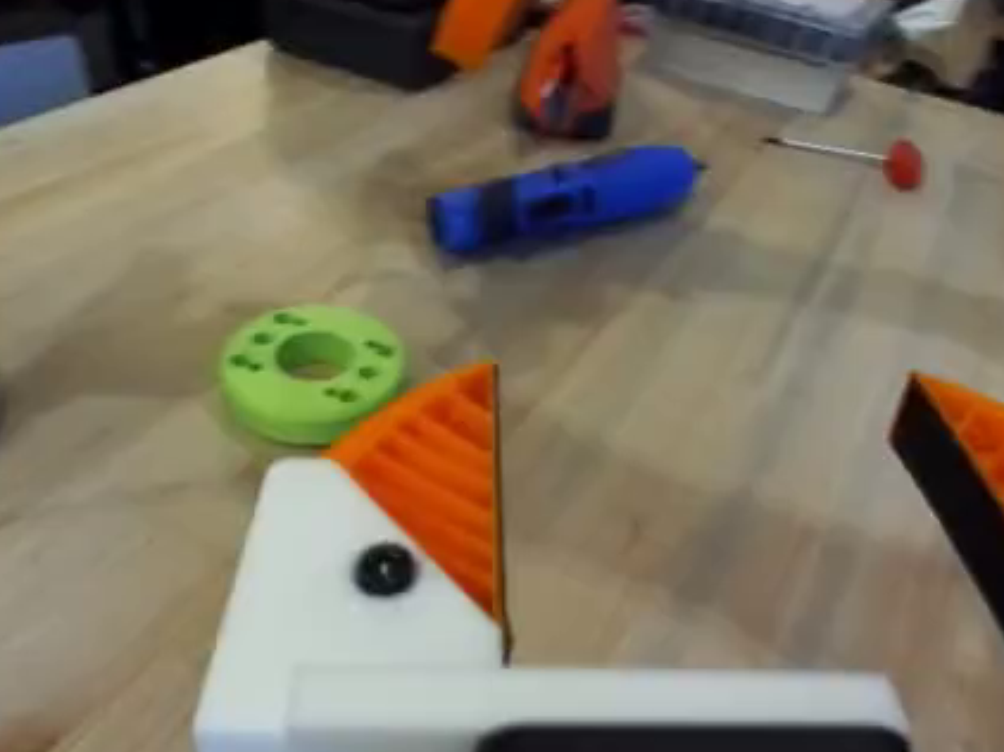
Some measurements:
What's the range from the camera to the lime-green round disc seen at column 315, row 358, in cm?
43.9 centimeters
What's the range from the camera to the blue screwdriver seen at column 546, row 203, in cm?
53.8 centimeters
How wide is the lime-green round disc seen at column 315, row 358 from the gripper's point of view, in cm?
8.4 centimeters
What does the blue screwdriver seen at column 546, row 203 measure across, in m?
0.044 meters
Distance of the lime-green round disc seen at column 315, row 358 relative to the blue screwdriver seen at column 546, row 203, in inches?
7.3 inches
